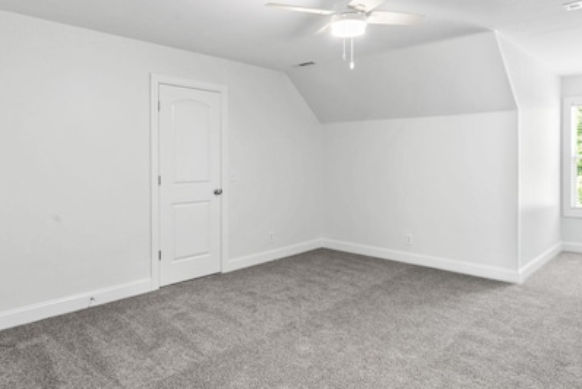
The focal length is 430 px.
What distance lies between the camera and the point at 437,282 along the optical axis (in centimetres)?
456

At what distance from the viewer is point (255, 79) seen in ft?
17.1

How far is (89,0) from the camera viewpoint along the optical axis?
9.99 ft

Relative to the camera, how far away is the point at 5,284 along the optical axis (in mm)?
3448

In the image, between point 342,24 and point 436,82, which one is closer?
point 342,24

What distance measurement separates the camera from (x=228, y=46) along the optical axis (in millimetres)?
4258

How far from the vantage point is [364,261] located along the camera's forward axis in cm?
551

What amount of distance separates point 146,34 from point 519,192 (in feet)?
13.3

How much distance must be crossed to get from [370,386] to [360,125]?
381 cm

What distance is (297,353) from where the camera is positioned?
3019 mm

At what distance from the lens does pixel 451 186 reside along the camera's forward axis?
195 inches

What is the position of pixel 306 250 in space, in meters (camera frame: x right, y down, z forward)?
(0.21, 0.76, 6.05)

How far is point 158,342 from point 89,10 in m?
2.56

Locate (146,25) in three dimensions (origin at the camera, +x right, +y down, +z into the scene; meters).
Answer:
(-1.24, -1.47, 3.61)

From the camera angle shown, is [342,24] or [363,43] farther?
[363,43]

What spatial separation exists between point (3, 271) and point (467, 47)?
4.47 metres

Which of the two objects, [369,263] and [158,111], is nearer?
[158,111]

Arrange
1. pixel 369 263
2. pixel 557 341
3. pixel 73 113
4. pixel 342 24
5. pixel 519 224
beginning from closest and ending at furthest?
pixel 342 24 → pixel 557 341 → pixel 73 113 → pixel 519 224 → pixel 369 263

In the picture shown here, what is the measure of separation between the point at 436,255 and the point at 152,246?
320 centimetres

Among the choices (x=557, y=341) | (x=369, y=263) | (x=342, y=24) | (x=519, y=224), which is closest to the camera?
(x=342, y=24)

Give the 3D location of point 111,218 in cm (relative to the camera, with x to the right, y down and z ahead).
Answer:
(-166, 21, 404)

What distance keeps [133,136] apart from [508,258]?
4.03 meters

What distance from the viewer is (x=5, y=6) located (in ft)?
10.4
